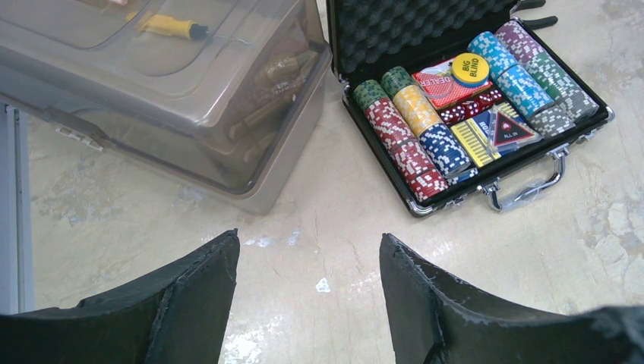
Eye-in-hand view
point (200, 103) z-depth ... 242mm
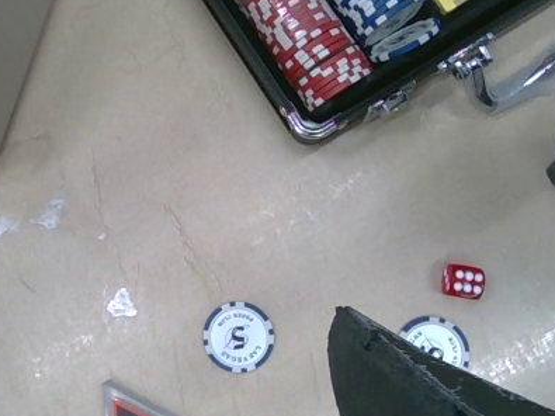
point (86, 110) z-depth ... 354mm
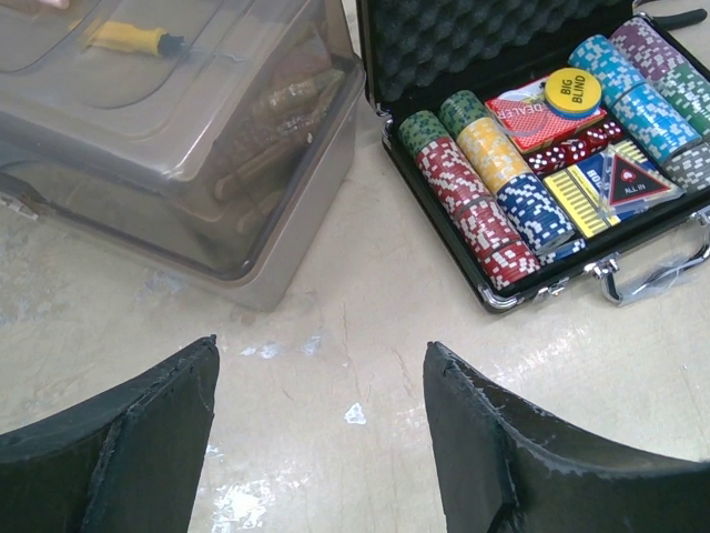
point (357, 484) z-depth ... 364mm
